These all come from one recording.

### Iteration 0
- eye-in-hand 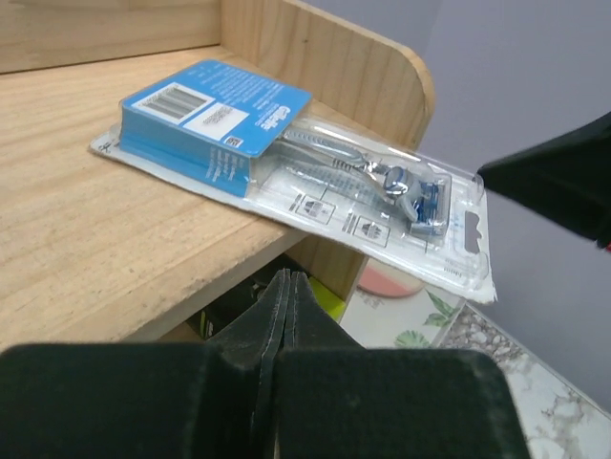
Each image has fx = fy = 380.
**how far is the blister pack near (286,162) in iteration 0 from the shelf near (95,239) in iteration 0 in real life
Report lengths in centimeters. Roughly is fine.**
9 cm

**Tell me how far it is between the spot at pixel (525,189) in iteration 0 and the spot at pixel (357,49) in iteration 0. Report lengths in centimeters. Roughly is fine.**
14 cm


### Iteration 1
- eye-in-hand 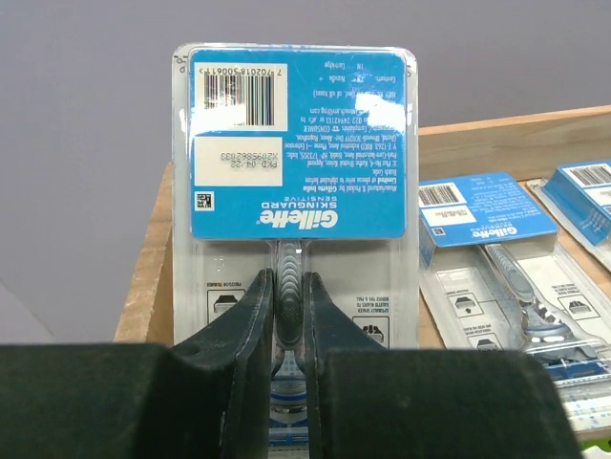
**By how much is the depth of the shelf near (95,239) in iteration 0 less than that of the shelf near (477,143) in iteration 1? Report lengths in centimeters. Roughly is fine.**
14 cm

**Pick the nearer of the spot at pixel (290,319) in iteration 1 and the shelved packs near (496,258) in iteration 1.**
The spot at pixel (290,319) in iteration 1

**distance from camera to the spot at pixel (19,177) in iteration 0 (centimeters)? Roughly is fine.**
15 cm

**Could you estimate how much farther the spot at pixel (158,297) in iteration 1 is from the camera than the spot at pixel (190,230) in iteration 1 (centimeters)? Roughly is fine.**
6 cm

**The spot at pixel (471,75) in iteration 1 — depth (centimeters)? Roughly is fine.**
34 cm

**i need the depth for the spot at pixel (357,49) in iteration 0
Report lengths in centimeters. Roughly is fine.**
23 cm

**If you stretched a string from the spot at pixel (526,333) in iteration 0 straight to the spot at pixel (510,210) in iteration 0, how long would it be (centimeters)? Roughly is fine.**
25 cm

